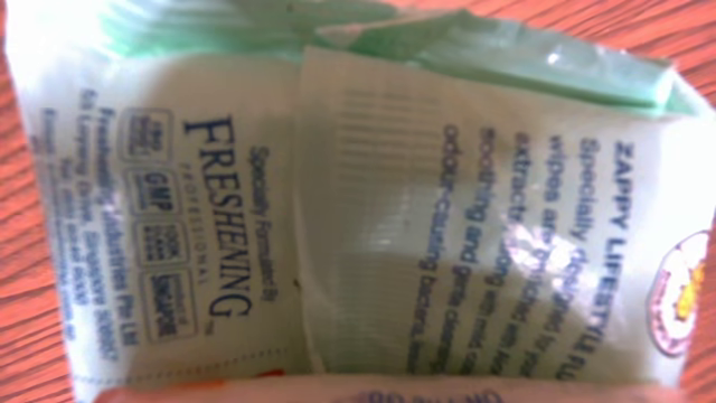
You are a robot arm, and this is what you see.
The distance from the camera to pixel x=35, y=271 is 6.2in.
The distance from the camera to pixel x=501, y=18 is 6.1in.
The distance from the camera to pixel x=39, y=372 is 6.4in.
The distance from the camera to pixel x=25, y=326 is 6.3in.
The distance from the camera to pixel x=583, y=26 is 6.3in.
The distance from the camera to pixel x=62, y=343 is 6.3in.
